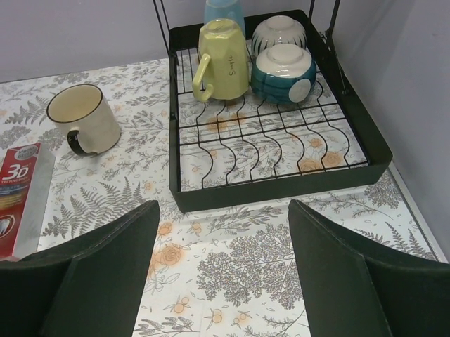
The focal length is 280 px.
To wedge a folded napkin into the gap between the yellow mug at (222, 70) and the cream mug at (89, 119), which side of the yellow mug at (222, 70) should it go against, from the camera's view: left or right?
left
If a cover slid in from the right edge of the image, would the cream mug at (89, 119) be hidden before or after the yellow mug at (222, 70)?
after
